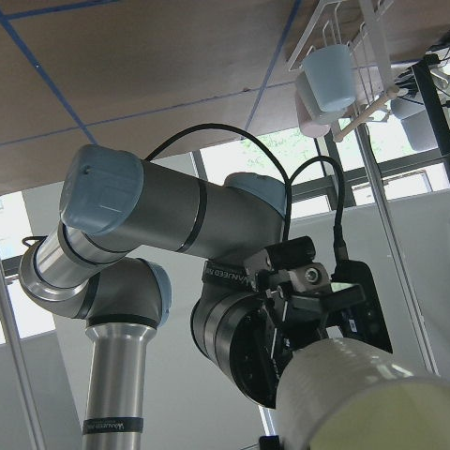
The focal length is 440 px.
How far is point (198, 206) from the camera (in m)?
0.402
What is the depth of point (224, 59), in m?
0.778
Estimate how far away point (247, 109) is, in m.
1.084
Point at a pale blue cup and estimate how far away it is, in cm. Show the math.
Location: (328, 66)
Edges: (321, 49), (345, 107)
Apparent size = sqrt((345 - 321)**2 + (107 - 49)**2) = 63 px
Actual size ~ 9.4 cm
Distance = focal length * actual size / apparent size = 440 * 9.4 / 63 = 65.7 cm
